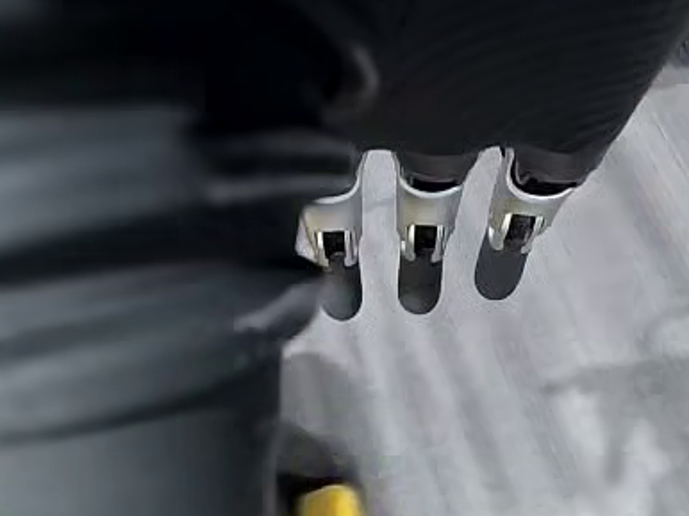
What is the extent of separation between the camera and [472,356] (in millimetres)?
594

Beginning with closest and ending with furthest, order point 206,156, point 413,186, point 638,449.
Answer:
point 206,156, point 413,186, point 638,449

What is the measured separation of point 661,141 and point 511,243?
565 mm

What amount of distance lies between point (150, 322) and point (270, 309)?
0.01m

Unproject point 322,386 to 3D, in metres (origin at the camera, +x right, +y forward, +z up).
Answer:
(-0.028, 0.662, -0.161)

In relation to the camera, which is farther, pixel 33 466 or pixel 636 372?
pixel 636 372

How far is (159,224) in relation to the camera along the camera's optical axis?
0.05 metres

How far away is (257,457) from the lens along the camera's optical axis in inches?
2.80

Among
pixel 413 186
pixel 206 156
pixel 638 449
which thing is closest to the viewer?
pixel 206 156

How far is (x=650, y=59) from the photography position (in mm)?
71

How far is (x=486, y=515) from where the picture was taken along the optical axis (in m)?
0.52

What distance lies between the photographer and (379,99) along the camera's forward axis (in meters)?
0.07

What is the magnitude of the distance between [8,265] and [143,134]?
0.056 feet

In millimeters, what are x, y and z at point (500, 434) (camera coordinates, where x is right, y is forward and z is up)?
(167, 547, -189)

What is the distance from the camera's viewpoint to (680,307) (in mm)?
525

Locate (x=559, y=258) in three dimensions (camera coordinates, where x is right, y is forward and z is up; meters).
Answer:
(0.243, 0.597, 0.000)

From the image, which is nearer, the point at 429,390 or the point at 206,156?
the point at 206,156

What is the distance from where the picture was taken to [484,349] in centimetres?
59.1

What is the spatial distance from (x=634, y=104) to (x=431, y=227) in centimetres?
7.2

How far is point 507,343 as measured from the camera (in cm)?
58.3

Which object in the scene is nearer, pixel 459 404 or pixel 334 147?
pixel 334 147

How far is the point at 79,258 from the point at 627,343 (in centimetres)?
58.2
